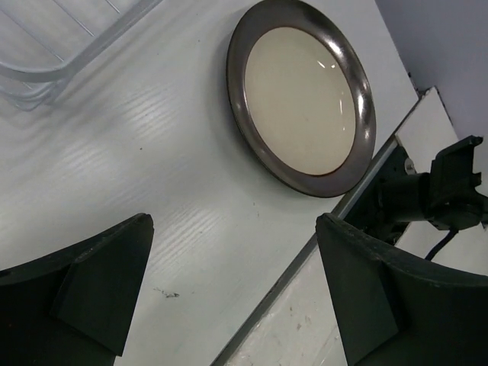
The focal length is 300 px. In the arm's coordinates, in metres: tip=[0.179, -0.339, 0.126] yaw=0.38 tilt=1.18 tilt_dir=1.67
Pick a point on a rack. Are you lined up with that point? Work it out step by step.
Rack: at (51, 37)
Spot straight below the gripper: (161, 231)
Gap right in the picture ≈ -0.091 m
Gap up in the picture ≈ 0.138 m
Picture right, in the arm's axes = (cos(yaw), sin(yaw)) = (cos(0.38), sin(0.38)) = (0.929, 0.371)
Picture up, in the arm's axes = (-sin(yaw), cos(yaw)) = (-0.371, 0.929)
Move = gap right × picture right + gap up × picture up = -0.091 × (0.929, 0.371) + 0.138 × (-0.371, 0.929) = (-0.136, 0.094) m
New position = tip + move = (0.179, -0.339) + (-0.136, 0.094) = (0.043, -0.245) m
Distance to move = √((-0.136)² + 0.094²) = 0.165 m
Lined up (within 0.02 m)? 0.165 ≥ 0.02, so no
